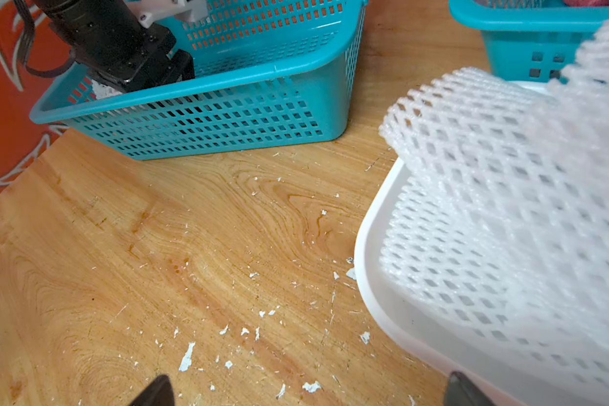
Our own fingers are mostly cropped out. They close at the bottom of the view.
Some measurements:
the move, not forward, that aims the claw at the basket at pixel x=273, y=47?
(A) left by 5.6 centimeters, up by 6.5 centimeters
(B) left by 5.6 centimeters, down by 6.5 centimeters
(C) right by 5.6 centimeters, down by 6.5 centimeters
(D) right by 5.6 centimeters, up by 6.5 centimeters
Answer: (A) left by 5.6 centimeters, up by 6.5 centimeters
